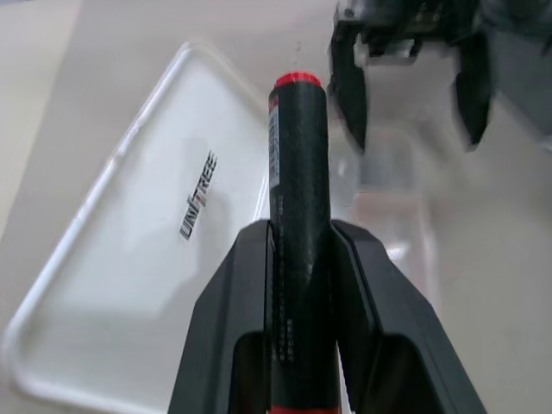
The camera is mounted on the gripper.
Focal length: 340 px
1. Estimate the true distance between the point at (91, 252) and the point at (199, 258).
The 3D distance between the point at (91, 252) and the point at (199, 258) comes to 0.048 meters.
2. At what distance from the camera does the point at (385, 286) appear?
The picture puts the point at (385, 286) at a depth of 0.066 meters.
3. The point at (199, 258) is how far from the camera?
Seen from the camera, the point at (199, 258) lies at a depth of 0.162 meters.
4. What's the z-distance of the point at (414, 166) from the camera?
From where the picture was taken, the point at (414, 166) is about 0.237 meters away.
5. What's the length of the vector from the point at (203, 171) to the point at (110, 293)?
The distance of the point at (203, 171) from the point at (110, 293) is about 0.078 meters.
